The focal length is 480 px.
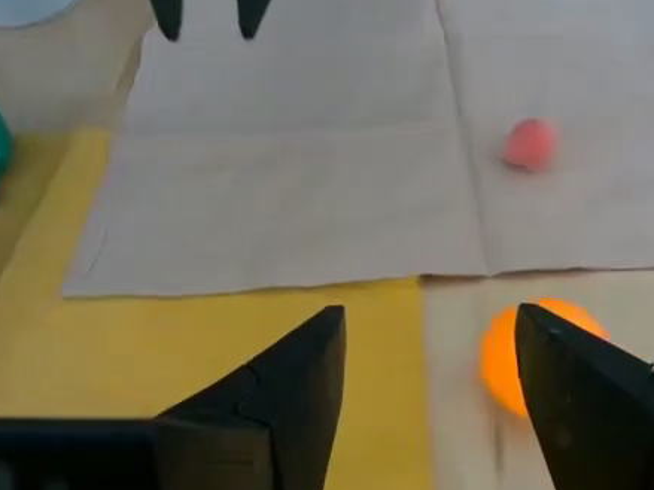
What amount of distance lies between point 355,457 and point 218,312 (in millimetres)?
99

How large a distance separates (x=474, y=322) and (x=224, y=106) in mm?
221

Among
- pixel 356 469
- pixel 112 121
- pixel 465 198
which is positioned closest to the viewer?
pixel 356 469

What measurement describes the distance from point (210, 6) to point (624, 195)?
0.347 metres

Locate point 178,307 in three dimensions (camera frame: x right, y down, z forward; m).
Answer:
(-0.075, 0.032, 0.254)

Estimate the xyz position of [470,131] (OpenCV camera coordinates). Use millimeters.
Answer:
(93, -74, 306)

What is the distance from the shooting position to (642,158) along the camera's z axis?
282 mm

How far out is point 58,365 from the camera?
242mm

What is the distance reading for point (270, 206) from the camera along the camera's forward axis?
285 mm

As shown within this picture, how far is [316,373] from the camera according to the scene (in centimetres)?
7.8

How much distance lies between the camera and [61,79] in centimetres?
37.0

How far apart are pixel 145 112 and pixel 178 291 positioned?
14.7 centimetres

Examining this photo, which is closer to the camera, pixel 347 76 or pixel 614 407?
pixel 614 407

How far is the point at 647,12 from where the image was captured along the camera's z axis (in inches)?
14.32

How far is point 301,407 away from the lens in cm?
7.0

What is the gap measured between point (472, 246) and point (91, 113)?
271mm

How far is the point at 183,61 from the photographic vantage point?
1.209ft

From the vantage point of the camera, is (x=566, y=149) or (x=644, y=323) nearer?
(x=644, y=323)

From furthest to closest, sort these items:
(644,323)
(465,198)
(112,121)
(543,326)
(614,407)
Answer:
1. (112,121)
2. (465,198)
3. (644,323)
4. (543,326)
5. (614,407)

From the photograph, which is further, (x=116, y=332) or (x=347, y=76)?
(x=347, y=76)

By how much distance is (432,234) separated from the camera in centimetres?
26.4

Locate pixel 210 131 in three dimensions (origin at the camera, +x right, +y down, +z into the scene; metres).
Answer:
(-0.075, -0.074, 0.324)

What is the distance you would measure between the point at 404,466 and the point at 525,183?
17.5cm
